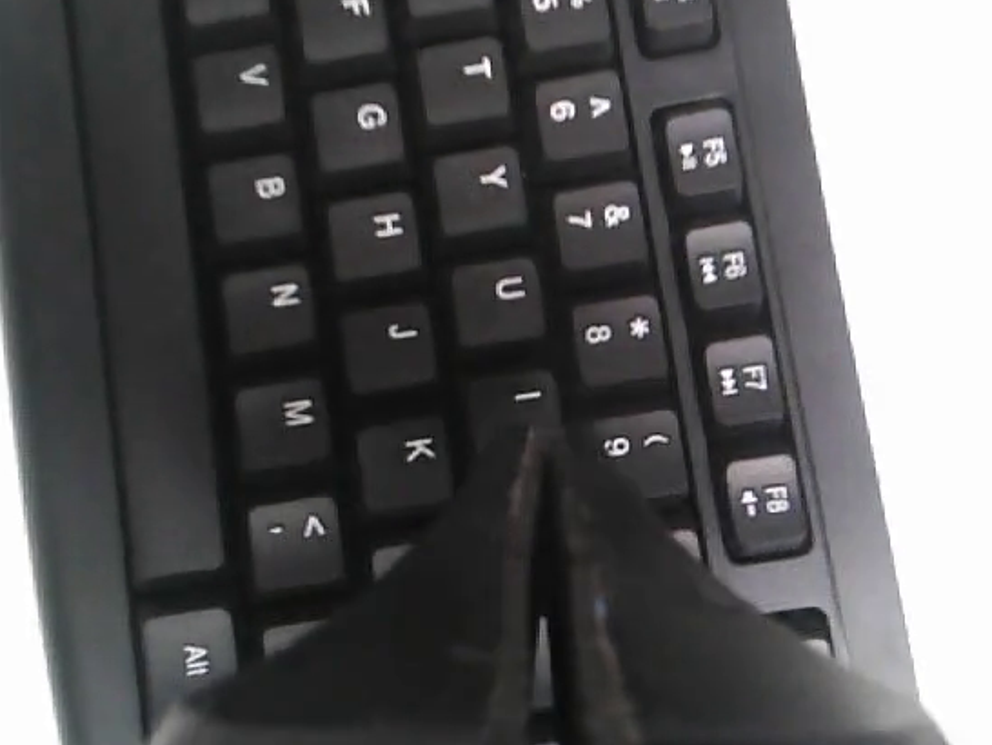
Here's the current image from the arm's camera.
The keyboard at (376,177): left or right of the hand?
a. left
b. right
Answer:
a
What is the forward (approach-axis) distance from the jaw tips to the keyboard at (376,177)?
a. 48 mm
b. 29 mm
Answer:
a
